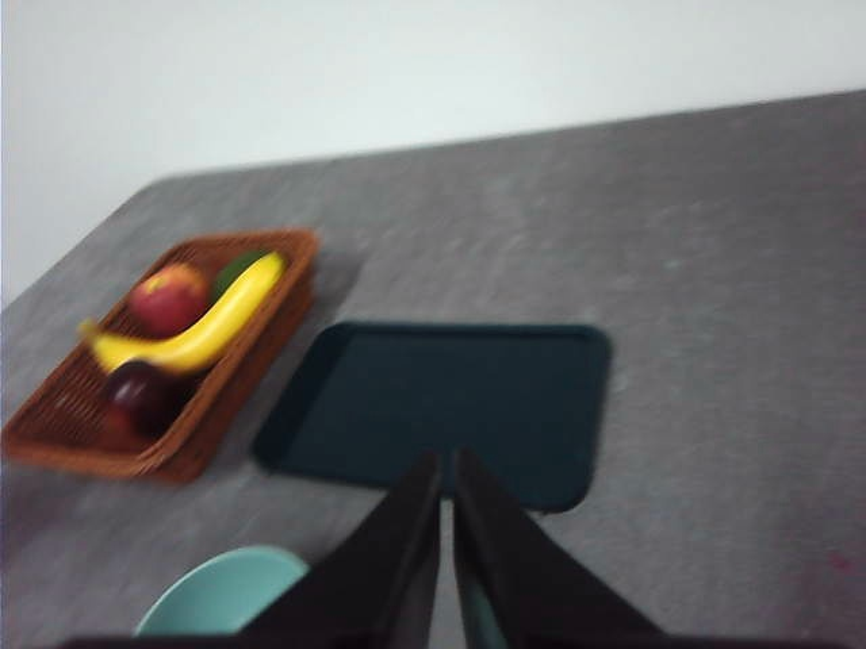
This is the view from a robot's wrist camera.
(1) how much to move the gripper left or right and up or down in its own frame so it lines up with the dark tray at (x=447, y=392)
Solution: 0.1 in to the right; 6.0 in down
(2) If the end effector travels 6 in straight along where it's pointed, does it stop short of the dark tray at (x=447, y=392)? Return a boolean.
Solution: true
